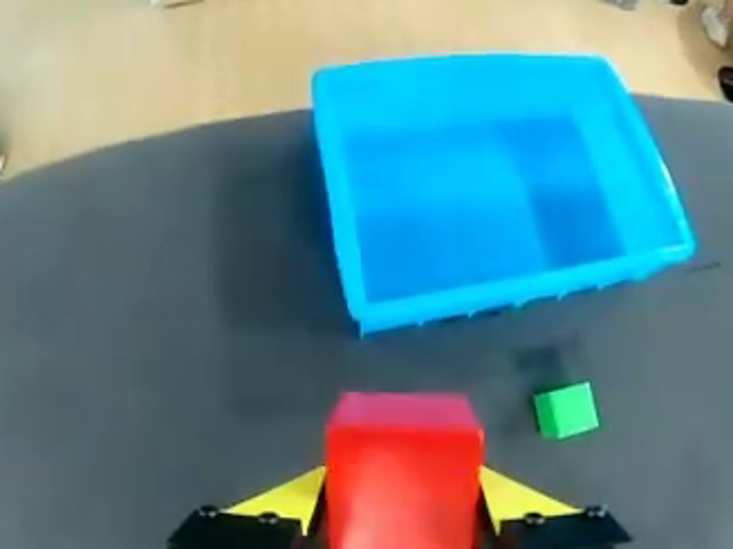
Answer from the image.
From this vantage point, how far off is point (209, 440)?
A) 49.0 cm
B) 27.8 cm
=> B
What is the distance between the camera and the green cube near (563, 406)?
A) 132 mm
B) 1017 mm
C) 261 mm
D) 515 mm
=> C
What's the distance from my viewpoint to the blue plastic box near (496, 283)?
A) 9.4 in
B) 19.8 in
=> A
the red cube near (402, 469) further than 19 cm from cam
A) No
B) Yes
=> A
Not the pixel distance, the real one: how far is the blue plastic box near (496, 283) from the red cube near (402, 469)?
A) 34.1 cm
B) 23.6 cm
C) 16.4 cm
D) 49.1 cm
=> C
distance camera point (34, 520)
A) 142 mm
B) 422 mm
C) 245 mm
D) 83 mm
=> C
